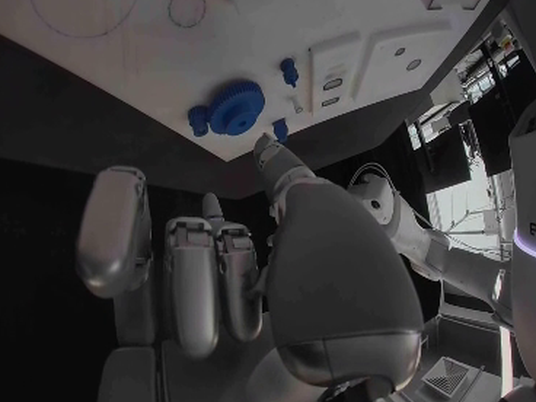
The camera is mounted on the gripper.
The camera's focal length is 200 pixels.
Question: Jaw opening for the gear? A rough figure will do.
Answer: 6 cm

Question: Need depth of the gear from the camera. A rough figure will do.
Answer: 18 cm

